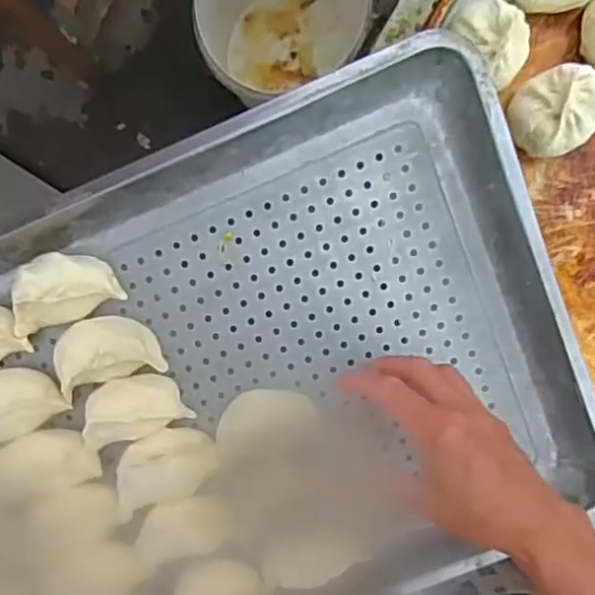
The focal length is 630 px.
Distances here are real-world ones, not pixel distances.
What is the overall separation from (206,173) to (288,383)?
0.181 m

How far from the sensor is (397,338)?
0.536 metres

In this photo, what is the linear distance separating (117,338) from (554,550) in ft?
1.125

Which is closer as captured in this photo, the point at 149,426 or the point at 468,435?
the point at 468,435

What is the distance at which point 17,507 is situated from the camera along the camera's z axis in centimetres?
49.1

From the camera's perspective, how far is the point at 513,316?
0.533m

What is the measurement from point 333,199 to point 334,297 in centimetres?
7.8

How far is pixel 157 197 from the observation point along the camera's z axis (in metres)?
0.517

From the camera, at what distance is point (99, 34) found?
1187 mm

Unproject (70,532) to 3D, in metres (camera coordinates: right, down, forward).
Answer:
(-0.189, 0.195, 0.488)

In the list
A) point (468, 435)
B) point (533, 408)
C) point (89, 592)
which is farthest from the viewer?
point (533, 408)

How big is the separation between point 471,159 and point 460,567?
0.323 m

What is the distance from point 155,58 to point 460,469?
3.770ft

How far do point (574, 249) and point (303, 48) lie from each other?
0.844m

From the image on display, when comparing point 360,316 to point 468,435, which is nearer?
point 468,435

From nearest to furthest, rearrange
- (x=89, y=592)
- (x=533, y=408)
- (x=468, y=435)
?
(x=468, y=435)
(x=89, y=592)
(x=533, y=408)

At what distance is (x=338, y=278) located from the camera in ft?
1.757

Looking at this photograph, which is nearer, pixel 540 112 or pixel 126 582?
pixel 126 582

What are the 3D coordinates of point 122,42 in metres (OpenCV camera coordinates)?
(-0.332, -0.463, 1.258)

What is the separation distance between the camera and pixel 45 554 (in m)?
0.485

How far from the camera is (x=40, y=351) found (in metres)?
0.516

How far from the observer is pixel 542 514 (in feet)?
1.227

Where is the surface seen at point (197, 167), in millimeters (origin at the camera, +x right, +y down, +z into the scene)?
(-80, -98, 516)
